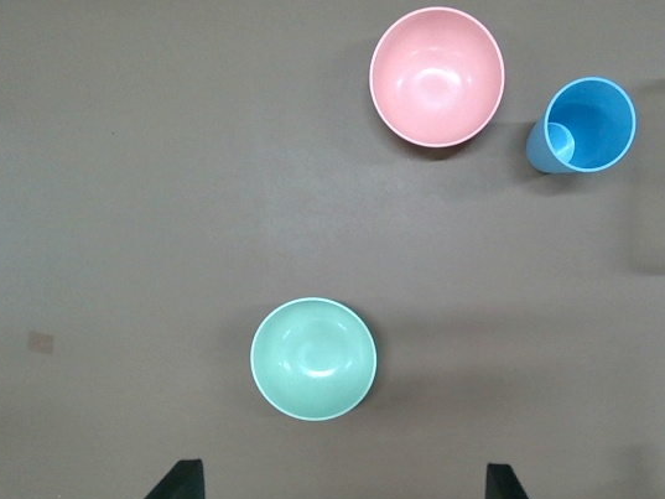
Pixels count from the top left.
fingertip-to-green bowl seen at [312, 349] distance (cm): 39.9
